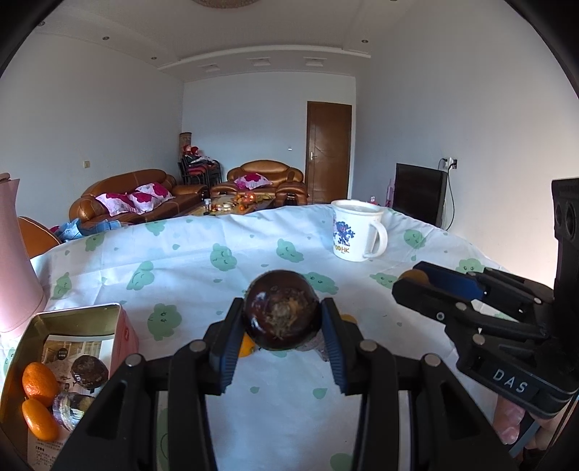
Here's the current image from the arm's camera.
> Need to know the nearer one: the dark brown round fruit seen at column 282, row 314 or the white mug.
The dark brown round fruit.
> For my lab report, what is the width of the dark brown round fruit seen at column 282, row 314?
Approximately 40 mm.
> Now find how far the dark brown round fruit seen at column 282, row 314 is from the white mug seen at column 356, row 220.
Approximately 290 mm.
